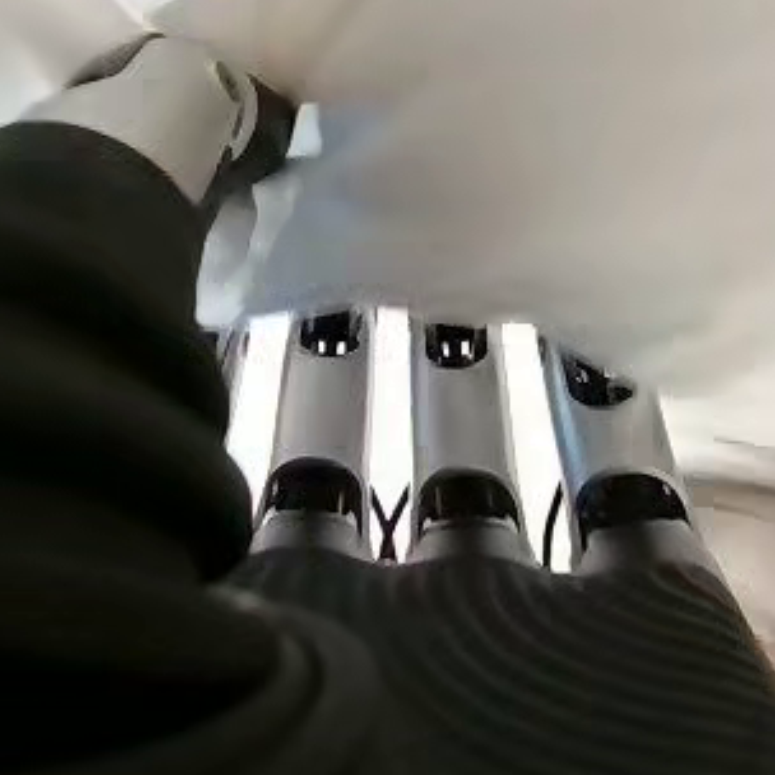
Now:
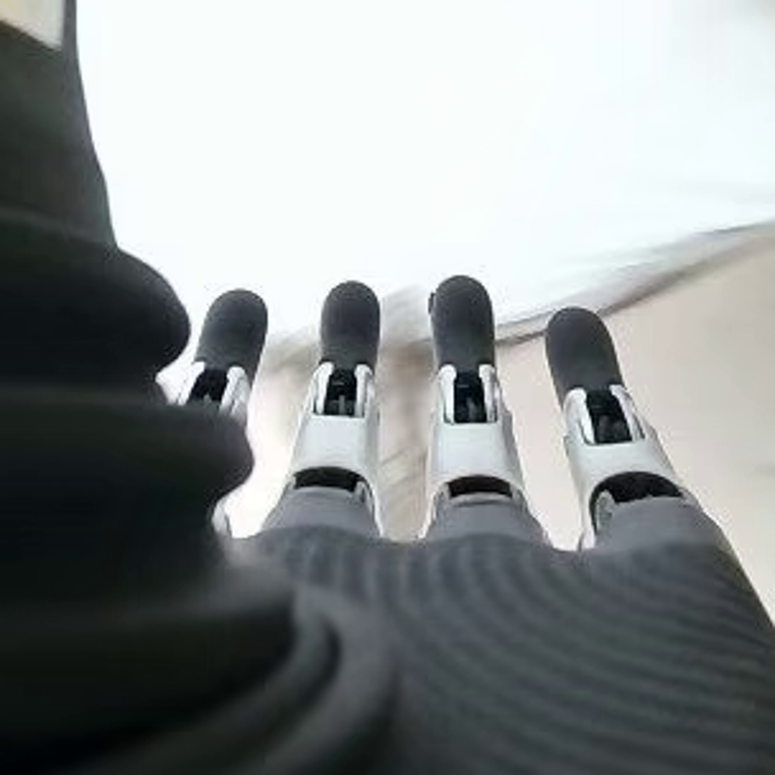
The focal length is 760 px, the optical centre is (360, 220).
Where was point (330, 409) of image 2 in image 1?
moved
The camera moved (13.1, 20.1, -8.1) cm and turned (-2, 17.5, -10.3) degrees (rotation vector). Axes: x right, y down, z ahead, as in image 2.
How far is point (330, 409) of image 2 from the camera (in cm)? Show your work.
In image 1: it moved, so can't triangulate
Depth: about 12.2 cm
